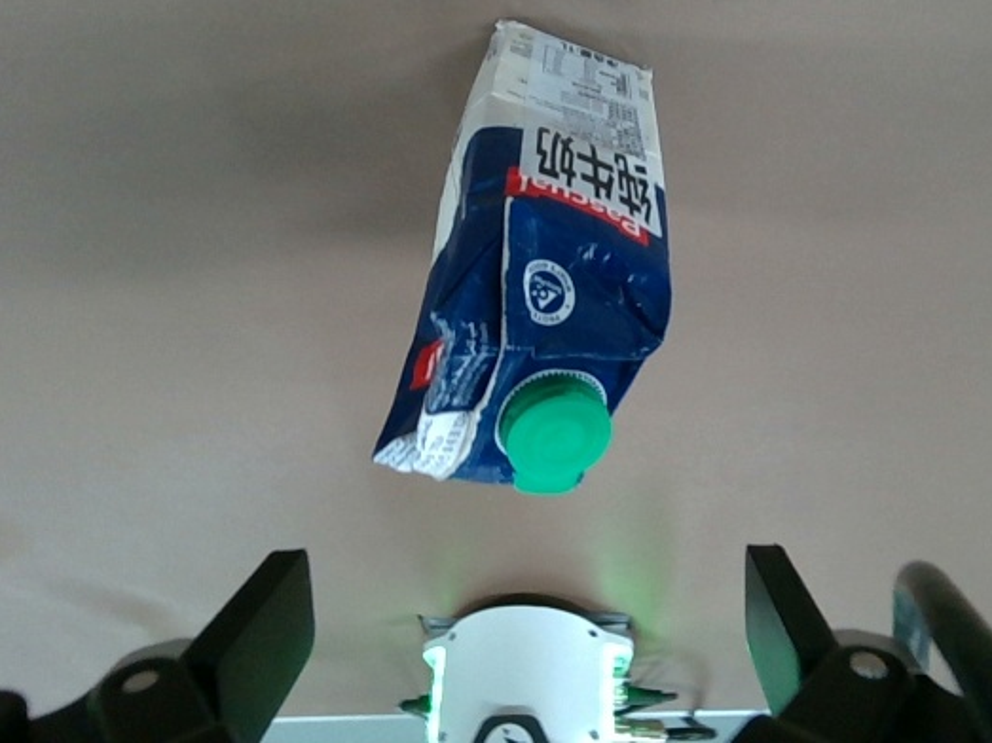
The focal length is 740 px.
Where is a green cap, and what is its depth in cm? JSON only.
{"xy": [558, 419], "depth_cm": 20.1}
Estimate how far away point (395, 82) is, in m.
0.353
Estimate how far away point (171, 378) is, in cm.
47.6
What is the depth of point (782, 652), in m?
0.122
